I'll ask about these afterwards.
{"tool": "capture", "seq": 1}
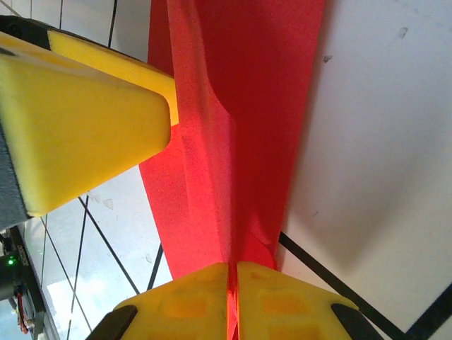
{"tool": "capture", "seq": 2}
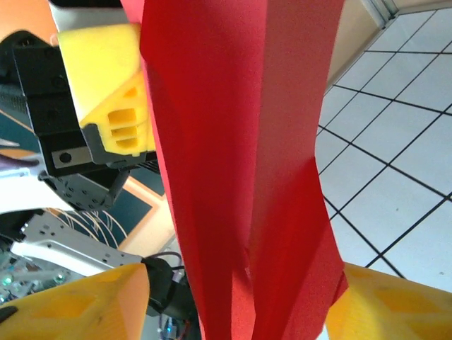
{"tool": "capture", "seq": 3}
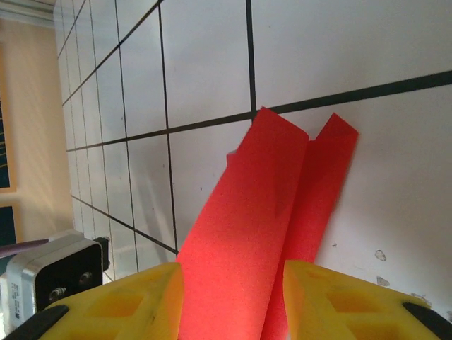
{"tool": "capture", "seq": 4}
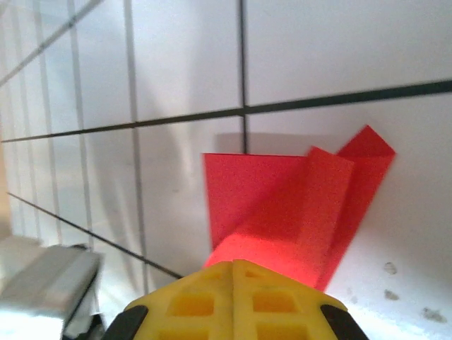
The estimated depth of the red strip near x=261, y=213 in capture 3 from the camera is 0.109 meters.
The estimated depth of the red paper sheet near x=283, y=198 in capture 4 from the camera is 0.119 meters.
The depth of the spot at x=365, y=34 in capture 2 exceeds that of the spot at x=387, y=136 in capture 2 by 0.273 meters.
